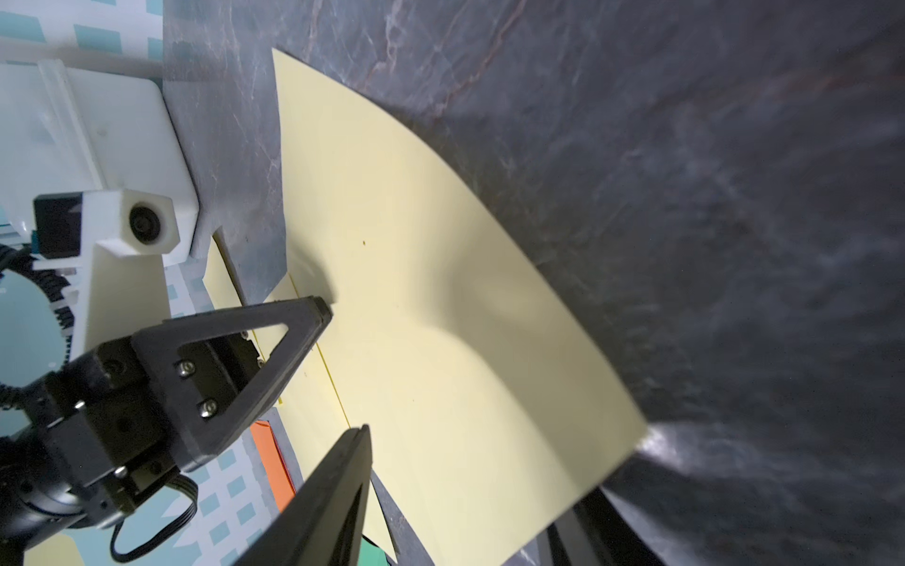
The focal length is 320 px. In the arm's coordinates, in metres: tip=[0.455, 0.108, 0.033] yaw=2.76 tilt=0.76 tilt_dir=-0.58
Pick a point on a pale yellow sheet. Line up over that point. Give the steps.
Pale yellow sheet: at (491, 399)
Going straight down, the gripper lands at: (491, 413)
Error right in the image ≈ 0.000 m
Error up in the image ≈ 0.005 m
Image right, in the arm's axes = (cos(yaw), sin(yaw)) = (cos(2.76), sin(2.76)) = (-0.928, 0.372)
Image up, in the arm's axes = (-sin(yaw), cos(yaw)) = (-0.372, -0.928)
Move = error right × image right + error up × image up = 0.000 × (-0.928, 0.372) + 0.005 × (-0.372, -0.928) = (-0.002, -0.005) m
New position = tip + move = (0.455, 0.108) + (-0.002, -0.005) = (0.453, 0.103) m
Distance to move = √((-0.002)² + (-0.005)²) = 0.005 m
Lined up to begin with (within 0.02 m)? 0.005 < 0.02, so yes
